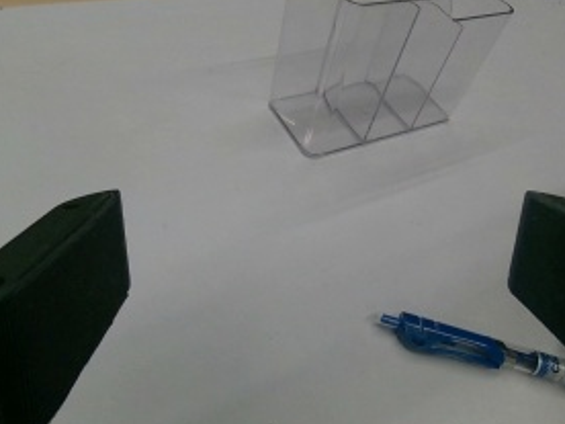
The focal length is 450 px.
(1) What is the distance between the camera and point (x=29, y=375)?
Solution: Estimated at 6 centimeters.
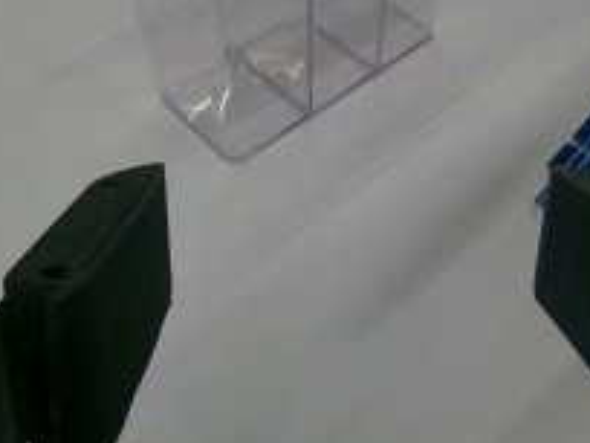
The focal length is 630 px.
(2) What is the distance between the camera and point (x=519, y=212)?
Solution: Estimated at 24 centimeters.
